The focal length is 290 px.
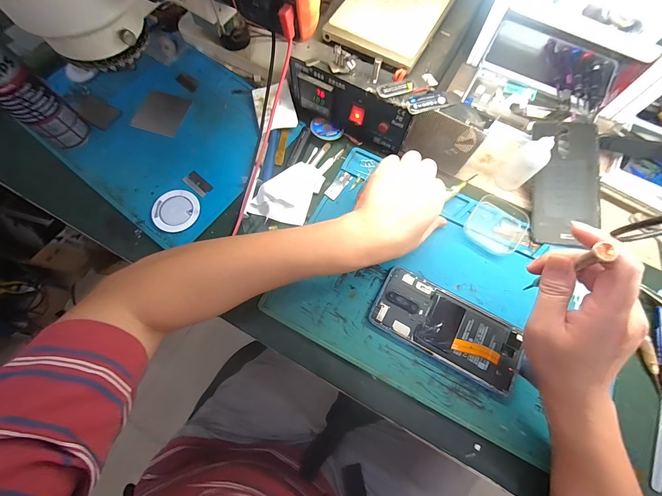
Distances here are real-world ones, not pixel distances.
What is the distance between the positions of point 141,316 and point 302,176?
0.24m

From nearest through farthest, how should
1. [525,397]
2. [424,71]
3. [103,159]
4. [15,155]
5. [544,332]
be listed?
[544,332]
[525,397]
[424,71]
[103,159]
[15,155]

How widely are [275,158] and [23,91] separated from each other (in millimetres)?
272

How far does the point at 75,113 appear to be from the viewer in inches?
14.60

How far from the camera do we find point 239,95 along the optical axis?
0.43 metres

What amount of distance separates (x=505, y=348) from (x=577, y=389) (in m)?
0.09

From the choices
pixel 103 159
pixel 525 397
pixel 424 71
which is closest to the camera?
pixel 525 397

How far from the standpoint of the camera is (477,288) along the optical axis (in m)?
0.35

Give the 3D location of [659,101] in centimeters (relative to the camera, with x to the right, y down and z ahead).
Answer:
(45.1, -20.1, 40.4)

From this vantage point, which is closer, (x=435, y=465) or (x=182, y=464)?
(x=182, y=464)

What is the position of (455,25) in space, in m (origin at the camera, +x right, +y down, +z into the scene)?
(0.150, -0.267, 0.354)

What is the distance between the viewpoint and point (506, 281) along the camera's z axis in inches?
13.65

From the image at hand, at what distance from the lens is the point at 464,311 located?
0.33 m

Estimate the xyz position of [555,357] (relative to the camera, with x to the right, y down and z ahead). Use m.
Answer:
(0.176, 0.085, 0.231)

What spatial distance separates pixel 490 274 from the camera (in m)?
0.35

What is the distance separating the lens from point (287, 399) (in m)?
0.49

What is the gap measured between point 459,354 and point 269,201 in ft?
0.91

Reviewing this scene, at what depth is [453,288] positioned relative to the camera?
34.6cm

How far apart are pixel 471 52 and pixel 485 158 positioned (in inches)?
6.76

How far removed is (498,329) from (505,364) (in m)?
0.04

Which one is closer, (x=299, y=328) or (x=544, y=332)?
(x=544, y=332)

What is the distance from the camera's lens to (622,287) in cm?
20.1

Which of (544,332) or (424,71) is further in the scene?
(424,71)
